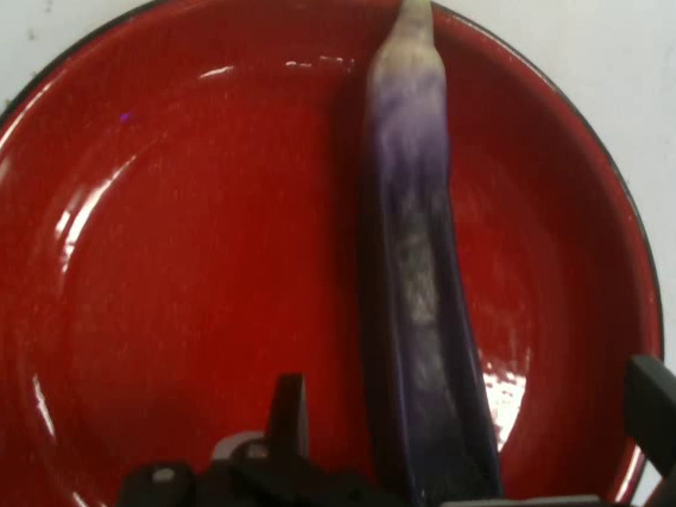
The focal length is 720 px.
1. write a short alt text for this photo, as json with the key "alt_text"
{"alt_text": "a long purple eggplant in a shiny red dish, with a black gripper at the edge of the view"}
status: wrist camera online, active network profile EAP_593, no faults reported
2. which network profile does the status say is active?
EAP_593
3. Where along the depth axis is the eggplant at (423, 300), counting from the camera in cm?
24.8cm
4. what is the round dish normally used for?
it's normally used for holding or serving food.
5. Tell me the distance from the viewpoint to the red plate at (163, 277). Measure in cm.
26.5cm
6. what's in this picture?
a long dark purple eggplant lies in a shiny red dish with a dark rim on a white surface, with parts of a black gripper at the bottom and right edges.
